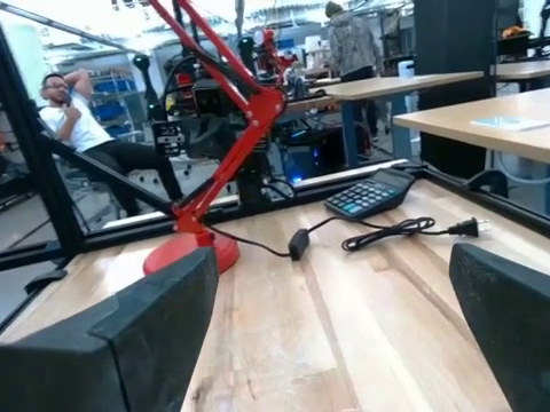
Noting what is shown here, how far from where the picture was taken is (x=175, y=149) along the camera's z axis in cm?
60.3

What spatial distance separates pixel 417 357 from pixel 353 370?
58mm

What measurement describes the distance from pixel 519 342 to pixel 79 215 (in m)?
0.834

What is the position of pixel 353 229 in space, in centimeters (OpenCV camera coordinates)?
(12.9, 3.8, 60.0)

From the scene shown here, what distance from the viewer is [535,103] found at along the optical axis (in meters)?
0.980

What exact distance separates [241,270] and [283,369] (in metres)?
0.218

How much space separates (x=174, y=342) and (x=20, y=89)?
2.522 ft

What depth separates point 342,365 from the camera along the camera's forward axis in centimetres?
32.8

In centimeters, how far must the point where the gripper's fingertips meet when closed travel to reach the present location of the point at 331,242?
46.9

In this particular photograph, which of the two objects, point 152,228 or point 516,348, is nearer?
point 516,348

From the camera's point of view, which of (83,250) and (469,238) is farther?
(83,250)

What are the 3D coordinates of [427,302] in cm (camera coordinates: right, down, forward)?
(16.3, 10.3, 38.2)

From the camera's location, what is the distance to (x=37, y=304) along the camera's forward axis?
22.87 inches

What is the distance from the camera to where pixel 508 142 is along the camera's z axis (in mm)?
686

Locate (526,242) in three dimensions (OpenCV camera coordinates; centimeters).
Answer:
(32.3, 4.7, 45.0)

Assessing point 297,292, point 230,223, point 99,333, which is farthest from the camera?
point 230,223

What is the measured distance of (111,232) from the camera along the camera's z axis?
2.597 ft

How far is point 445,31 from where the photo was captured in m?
2.272

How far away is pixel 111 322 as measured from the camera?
0.224ft

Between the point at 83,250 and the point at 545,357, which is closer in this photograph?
the point at 545,357

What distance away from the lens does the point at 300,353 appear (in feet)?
1.164

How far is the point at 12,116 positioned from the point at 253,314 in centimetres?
57.7

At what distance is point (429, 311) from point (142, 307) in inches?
14.14

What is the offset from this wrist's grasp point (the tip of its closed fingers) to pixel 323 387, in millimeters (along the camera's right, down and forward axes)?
(23, 135, 201)

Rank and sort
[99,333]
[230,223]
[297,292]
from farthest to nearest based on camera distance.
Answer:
[230,223] > [297,292] > [99,333]

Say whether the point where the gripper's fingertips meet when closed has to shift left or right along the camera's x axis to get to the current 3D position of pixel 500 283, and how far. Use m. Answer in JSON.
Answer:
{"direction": "right", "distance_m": 0.032}

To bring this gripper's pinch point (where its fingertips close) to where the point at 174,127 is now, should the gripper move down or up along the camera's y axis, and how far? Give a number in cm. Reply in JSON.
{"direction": "up", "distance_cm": 14.2}
